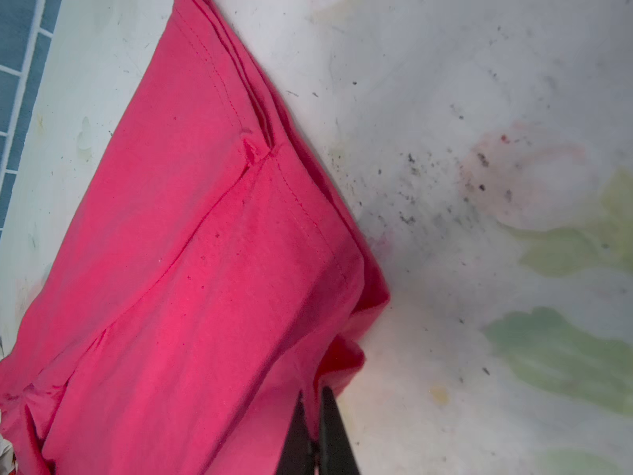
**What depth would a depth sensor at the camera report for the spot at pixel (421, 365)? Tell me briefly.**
I'd say 11.8 cm.

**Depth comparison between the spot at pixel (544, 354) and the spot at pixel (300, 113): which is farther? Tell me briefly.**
That would be the spot at pixel (300, 113).

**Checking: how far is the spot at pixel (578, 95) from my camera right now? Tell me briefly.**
Roughly 9.5 cm from the viewpoint.

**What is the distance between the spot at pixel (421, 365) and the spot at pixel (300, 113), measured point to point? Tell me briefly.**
The distance is about 13.3 cm.

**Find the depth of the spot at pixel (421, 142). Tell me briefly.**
That's 12.0 cm.

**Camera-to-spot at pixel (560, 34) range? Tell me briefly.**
About 9.8 cm.

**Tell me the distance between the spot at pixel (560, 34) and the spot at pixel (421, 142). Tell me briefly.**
About 5.3 cm apart.

